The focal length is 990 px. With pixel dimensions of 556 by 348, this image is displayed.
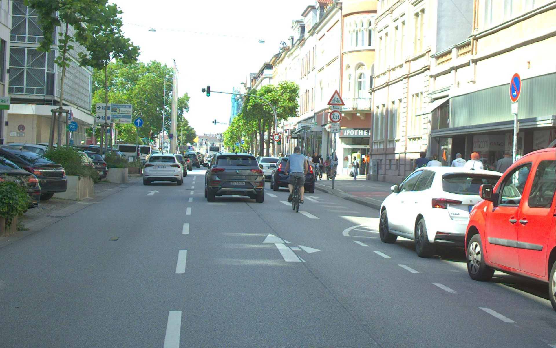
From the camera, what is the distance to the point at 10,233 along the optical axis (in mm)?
17776

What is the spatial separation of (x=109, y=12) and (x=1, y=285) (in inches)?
828

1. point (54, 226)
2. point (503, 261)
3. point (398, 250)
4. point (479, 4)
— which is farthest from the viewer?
point (479, 4)

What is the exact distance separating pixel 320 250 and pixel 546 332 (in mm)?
6946

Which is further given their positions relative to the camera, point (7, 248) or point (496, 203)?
point (7, 248)

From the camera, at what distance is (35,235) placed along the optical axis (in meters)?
18.0

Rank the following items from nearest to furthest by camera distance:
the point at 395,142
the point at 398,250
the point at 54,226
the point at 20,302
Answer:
1. the point at 20,302
2. the point at 398,250
3. the point at 54,226
4. the point at 395,142

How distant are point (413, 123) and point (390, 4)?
12408 millimetres

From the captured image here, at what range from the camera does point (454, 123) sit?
156 ft

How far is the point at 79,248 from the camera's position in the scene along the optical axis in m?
15.4

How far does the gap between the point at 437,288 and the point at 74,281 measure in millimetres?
4330

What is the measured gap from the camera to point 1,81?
58.6m

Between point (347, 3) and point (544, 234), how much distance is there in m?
69.9

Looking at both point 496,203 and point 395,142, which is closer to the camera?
point 496,203

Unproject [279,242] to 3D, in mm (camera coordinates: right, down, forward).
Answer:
(60, 1218, 16929)

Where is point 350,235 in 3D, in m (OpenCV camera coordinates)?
(1.47, 1.26, 19.64)

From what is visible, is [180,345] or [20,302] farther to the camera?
[20,302]

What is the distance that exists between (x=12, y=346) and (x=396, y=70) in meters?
53.2

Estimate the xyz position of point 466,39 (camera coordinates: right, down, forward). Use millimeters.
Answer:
(9172, -6232, 47684)

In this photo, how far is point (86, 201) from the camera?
29.4 m

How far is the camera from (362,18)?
77.8 metres

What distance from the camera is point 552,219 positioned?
1077cm

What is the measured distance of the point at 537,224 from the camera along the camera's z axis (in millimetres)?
11177
